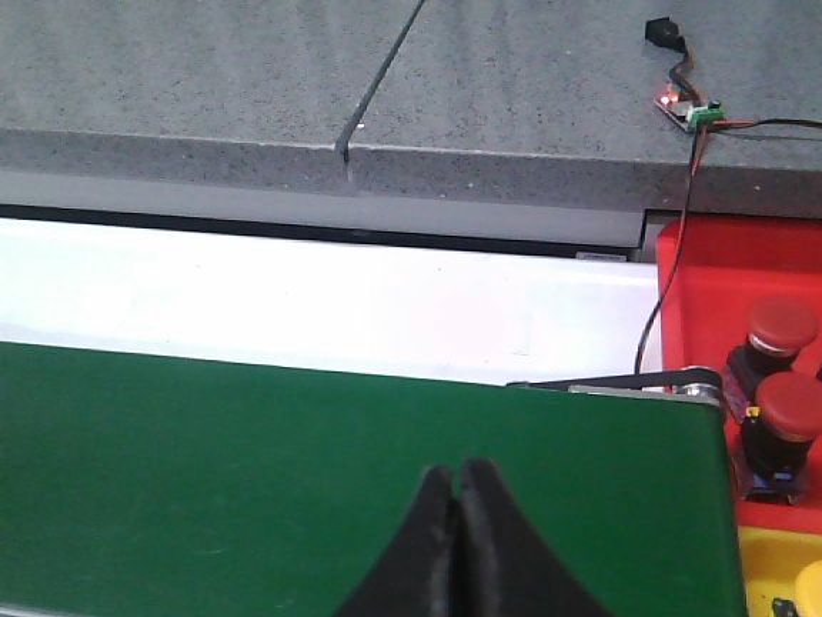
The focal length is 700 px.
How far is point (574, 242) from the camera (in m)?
0.551
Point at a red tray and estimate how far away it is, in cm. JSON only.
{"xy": [739, 260], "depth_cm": 52.1}
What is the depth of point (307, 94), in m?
0.561
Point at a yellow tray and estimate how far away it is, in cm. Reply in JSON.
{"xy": [775, 556], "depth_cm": 35.1}
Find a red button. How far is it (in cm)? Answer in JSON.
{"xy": [801, 407], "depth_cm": 34.1}
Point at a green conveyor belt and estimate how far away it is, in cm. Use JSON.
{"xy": [194, 496], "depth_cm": 33.8}
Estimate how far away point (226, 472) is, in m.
0.347
